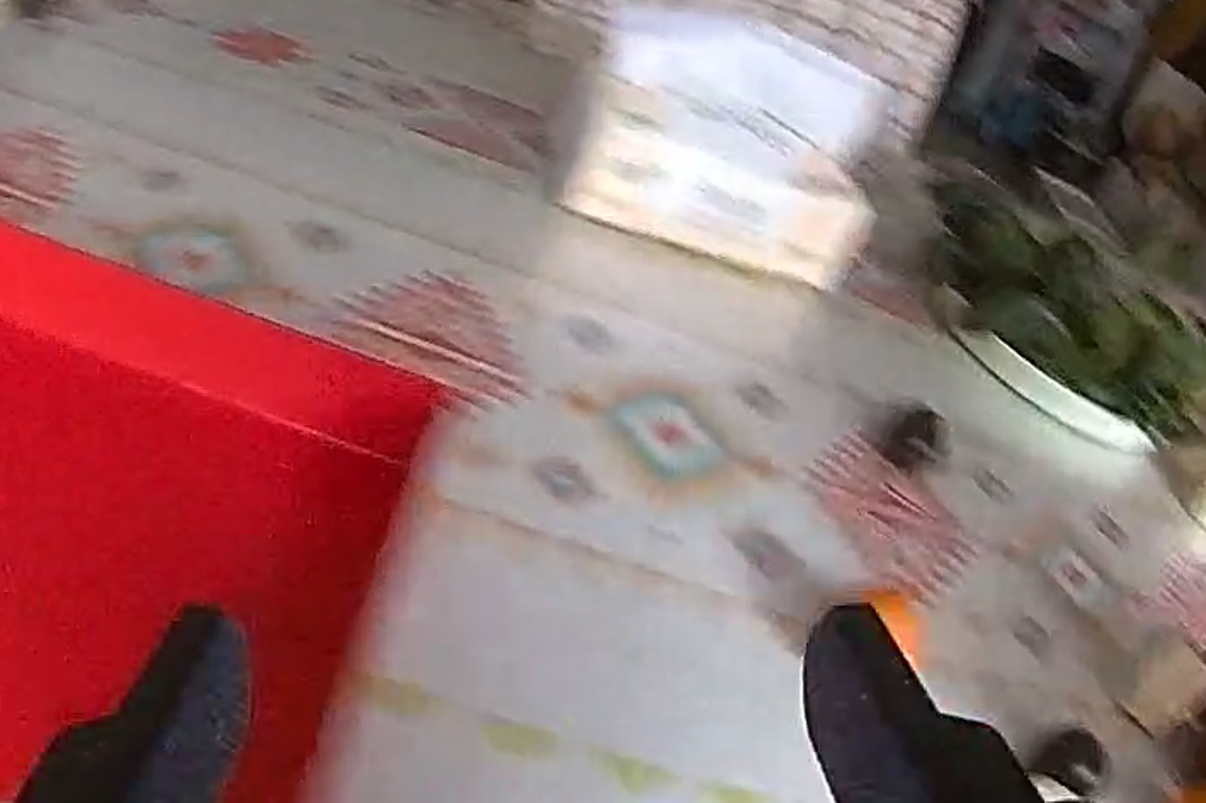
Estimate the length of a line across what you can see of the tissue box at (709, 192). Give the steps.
True size ≈ 6.6 cm
Edges: (692, 249), (735, 111)
Apparent size = √((735 - 692)² + (249 - 111)²) = 145 px
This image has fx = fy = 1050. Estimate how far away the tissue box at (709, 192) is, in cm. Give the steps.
Depth = focal length × true size / apparent size = 1050 × 6.6 / 145 = 47.8 cm
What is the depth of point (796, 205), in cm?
46.2
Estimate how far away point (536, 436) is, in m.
0.34
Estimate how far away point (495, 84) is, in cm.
57.5
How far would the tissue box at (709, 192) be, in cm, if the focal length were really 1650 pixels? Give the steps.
Depth = focal length × true size / apparent size = 1650 × 6.6 / 145 = 75.1 cm
